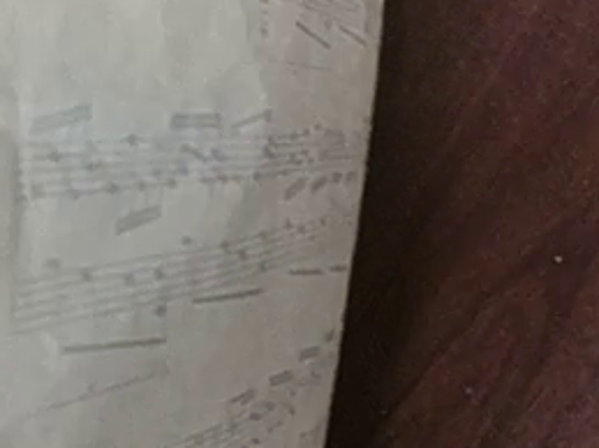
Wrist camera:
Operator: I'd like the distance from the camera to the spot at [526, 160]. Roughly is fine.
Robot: Roughly 20 cm from the viewpoint.
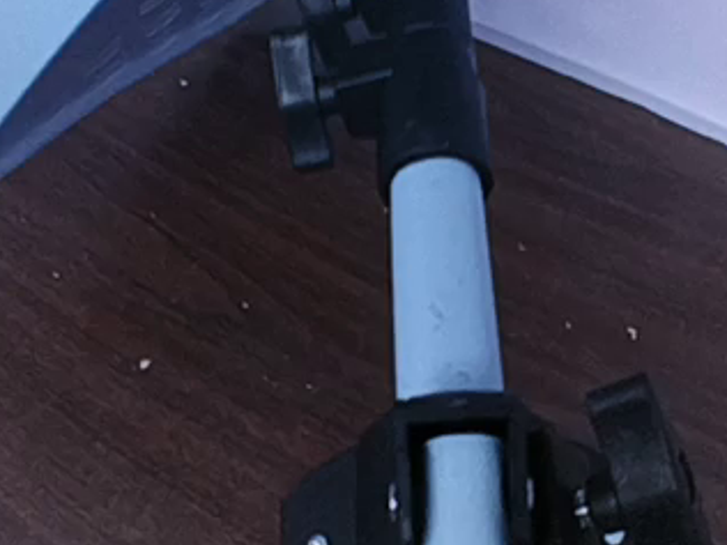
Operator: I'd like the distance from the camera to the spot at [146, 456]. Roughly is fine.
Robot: Roughly 31 cm from the viewpoint.
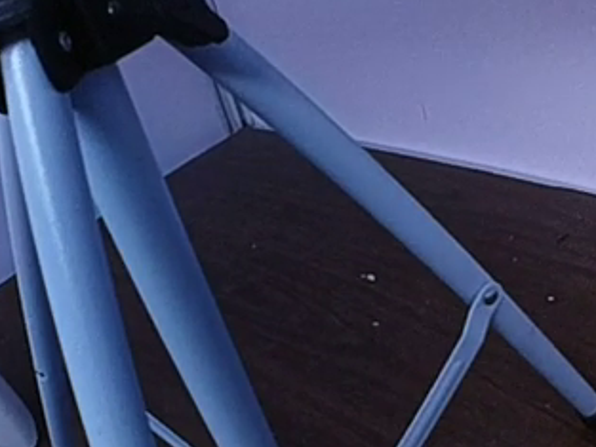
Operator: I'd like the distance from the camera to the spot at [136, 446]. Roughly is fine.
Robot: Roughly 12 cm from the viewpoint.
